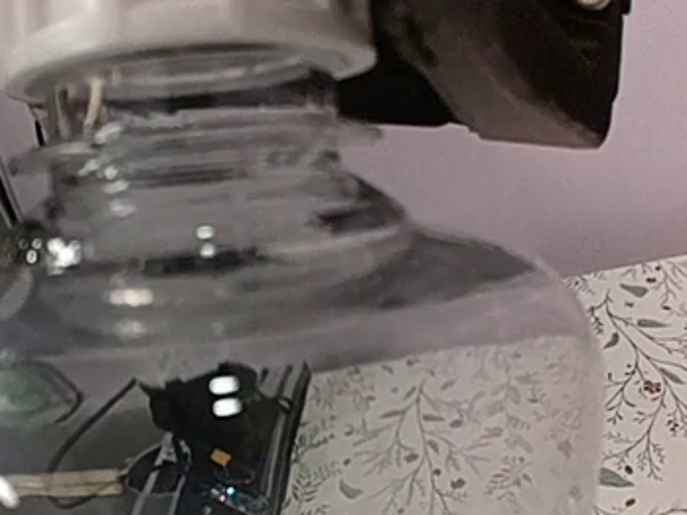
* **farther of point [670, 444] and point [585, 265]:** point [585, 265]
* **sensor-to-point [4, 218] distance:** 70.5 centimeters
* **real distance point [666, 105] to point [4, 218]:** 73.8 centimeters
* **lens-to-point [666, 105] distance:** 65.2 centimeters
